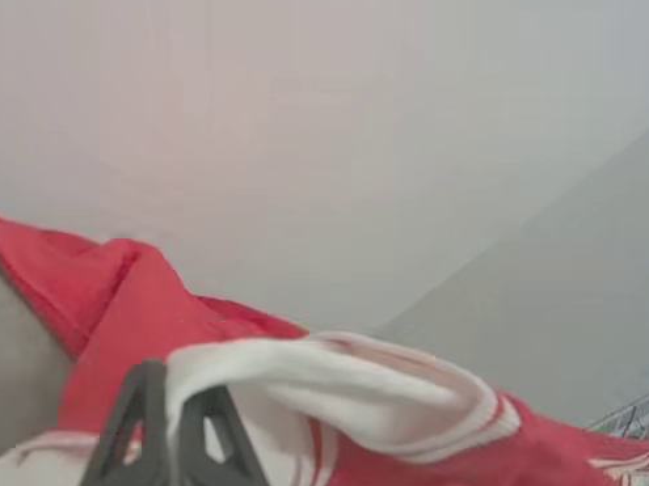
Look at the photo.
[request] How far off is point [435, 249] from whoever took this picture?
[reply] ~0.705 m.
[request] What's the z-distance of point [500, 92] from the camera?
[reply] ~0.580 m.
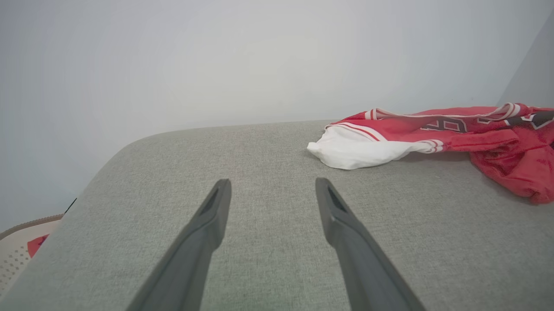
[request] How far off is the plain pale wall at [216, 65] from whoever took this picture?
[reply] ~0.479 m.
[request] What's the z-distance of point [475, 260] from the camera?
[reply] ~0.171 m.
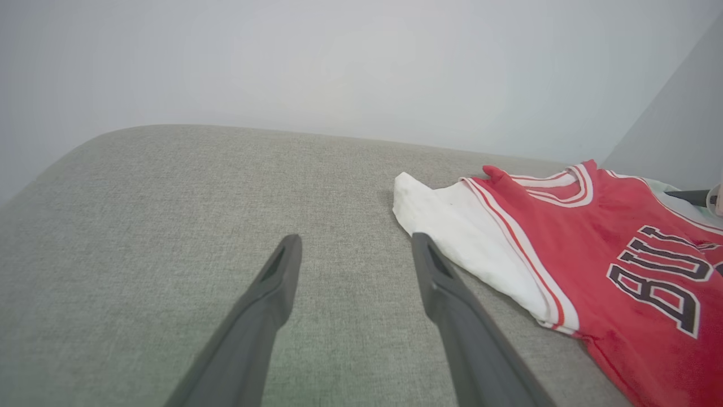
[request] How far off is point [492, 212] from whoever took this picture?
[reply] ~0.245 m.
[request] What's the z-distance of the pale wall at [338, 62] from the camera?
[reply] ~0.460 m.
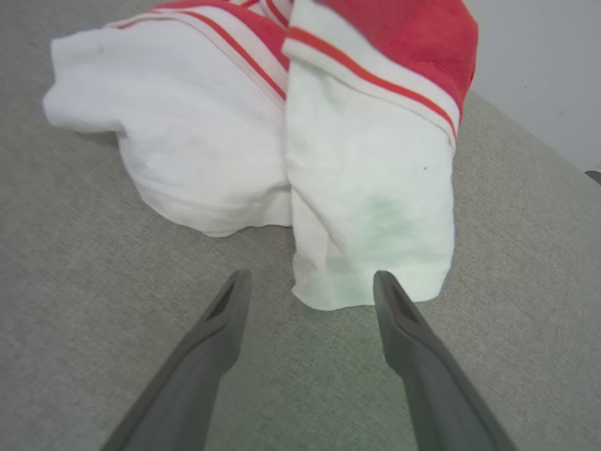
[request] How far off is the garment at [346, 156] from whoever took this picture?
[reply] ~0.123 m.
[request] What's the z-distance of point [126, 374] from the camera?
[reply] ~0.129 m.
